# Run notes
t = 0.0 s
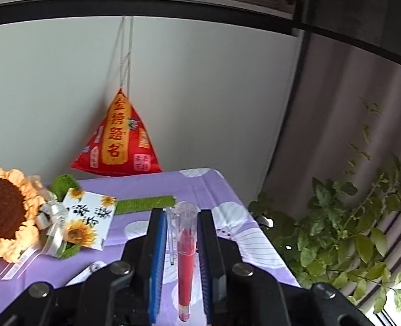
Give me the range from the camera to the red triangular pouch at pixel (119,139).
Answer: 56.3 cm
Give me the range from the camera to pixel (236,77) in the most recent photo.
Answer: 74.4 cm
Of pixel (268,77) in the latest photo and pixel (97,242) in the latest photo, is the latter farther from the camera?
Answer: no
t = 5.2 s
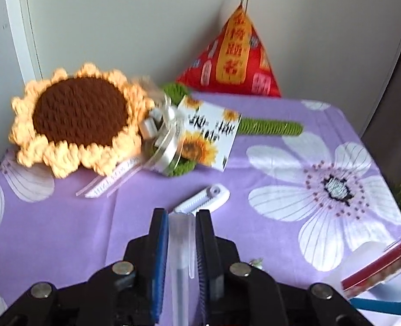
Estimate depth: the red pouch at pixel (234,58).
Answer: 48.6 cm
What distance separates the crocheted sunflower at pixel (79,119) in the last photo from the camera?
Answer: 28.6 cm
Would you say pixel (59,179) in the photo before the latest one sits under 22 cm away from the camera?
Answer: no
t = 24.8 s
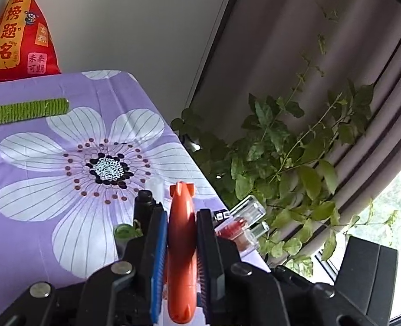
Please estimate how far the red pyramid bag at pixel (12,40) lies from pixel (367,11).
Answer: 72.5 cm
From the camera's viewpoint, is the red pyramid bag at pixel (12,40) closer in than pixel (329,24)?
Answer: yes
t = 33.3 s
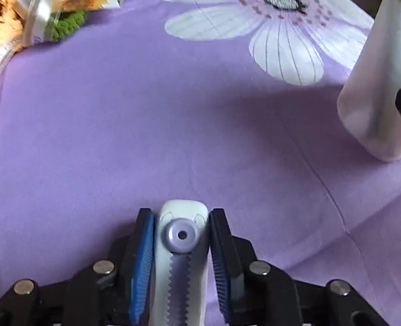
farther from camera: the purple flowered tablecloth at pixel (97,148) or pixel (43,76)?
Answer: pixel (43,76)
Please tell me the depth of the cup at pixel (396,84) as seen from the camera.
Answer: 10.6 cm
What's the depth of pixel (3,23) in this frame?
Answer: 18.4 cm
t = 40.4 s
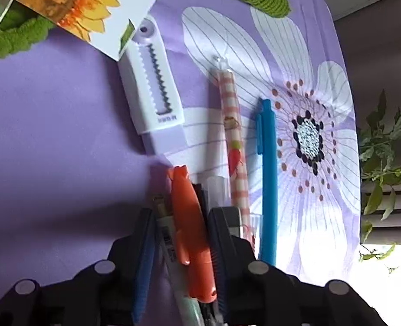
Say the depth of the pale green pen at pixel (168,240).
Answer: 11.6 cm
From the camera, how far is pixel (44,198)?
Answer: 10.1 cm
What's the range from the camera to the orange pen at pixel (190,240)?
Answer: 11.2 cm
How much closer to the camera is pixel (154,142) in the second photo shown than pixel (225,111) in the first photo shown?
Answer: 47.3 cm
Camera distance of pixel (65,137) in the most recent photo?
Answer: 10.9 cm
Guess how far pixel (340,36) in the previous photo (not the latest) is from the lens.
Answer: 21.1 cm
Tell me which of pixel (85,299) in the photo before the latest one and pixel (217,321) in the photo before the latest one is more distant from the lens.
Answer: pixel (217,321) in the photo before the latest one
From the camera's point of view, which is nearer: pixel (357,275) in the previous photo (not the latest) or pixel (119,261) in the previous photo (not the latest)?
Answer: pixel (119,261) in the previous photo (not the latest)
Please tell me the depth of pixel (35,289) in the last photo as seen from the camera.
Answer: 6.3 cm
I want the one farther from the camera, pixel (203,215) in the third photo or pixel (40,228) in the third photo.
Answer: pixel (40,228) in the third photo
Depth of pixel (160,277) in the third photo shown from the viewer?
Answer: 8.1 cm
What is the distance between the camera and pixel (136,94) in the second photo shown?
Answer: 35.1 cm
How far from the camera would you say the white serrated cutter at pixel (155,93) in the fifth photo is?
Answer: 12.2 cm
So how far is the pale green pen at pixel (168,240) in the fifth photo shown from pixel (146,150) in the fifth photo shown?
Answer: 4.4 cm
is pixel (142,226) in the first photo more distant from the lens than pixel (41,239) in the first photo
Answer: yes
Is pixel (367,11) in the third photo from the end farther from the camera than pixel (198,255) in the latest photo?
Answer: yes
